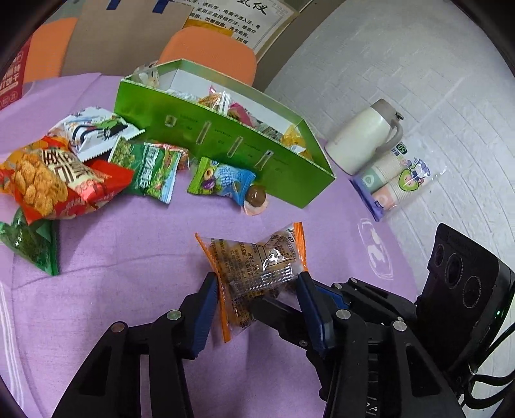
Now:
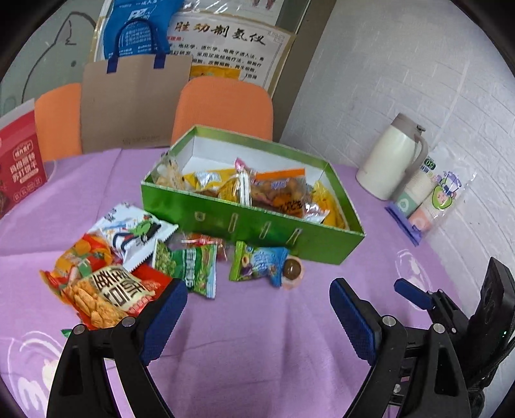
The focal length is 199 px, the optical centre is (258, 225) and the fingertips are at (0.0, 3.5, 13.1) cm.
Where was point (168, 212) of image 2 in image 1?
[138, 118]
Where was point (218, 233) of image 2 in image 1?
[184, 145]
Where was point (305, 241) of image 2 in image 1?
[273, 171]
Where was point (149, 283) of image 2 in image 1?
[100, 173]
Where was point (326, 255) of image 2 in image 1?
[292, 194]
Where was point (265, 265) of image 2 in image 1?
[230, 179]
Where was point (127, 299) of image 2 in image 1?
[71, 179]
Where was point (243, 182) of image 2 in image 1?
[224, 99]
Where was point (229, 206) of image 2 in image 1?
[204, 111]
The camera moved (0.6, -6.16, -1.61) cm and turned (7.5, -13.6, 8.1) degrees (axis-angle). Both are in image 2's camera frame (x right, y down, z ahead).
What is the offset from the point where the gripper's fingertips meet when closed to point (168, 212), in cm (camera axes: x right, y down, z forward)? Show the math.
Match in image 1: (138, 118)
Lens distortion: too large to triangulate
Depth ≈ 21.0 cm
Right of the camera ≈ -10.3 cm
Down from the camera ≈ -1.6 cm
From the fingertips = (right, down, depth) − fingertips = (-10.3, -1.6, 21.0) − (0.0, 3.5, 13.1) = (-10.3, -5.1, 7.9) cm
Would closing now pinch that exact spot? no
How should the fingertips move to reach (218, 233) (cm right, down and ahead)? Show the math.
Match in image 1: (184, 145)
Lens distortion: too large to triangulate
Depth ≈ 23.1 cm
Right of the camera ≈ -4.8 cm
Down from the camera ≈ 0.9 cm
From the fingertips = (right, down, depth) − fingertips = (-4.8, 0.9, 23.1) − (0.0, 3.5, 13.1) = (-4.8, -2.6, 10.0) cm
Would closing now pinch that exact spot? no
